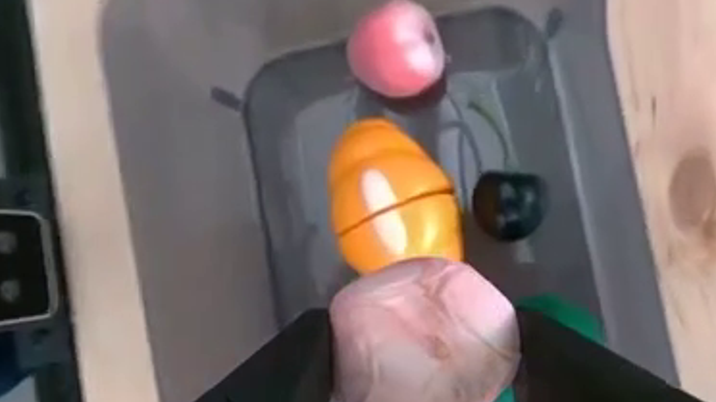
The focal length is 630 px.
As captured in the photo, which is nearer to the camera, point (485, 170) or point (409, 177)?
point (409, 177)

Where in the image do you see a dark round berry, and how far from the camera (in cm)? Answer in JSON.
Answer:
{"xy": [511, 204], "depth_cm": 20.7}

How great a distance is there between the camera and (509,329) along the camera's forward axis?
0.096 meters

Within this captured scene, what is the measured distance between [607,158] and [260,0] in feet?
0.443

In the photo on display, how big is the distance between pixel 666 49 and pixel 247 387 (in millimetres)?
212

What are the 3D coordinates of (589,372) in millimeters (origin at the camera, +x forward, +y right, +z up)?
(77, 29, -22)

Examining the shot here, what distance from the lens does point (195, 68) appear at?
22.2 centimetres

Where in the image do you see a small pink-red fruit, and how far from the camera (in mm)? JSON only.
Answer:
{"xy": [397, 49], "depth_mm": 210}

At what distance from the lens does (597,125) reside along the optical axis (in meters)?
0.230

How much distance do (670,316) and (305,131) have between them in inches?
6.01

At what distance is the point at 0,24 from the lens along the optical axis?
27.7cm

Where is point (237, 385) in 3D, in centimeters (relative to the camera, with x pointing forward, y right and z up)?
(7.5, -1.5, -2.3)

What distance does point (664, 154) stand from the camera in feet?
0.737

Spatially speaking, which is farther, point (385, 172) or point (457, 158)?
point (457, 158)

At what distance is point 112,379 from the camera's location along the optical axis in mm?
258

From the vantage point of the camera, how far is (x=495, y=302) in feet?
0.322

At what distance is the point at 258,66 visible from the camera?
0.822ft

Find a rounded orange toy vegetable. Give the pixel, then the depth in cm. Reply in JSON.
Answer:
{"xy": [387, 208], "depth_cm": 20.4}

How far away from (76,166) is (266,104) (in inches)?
3.47

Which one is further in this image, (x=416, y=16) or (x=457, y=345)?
(x=416, y=16)
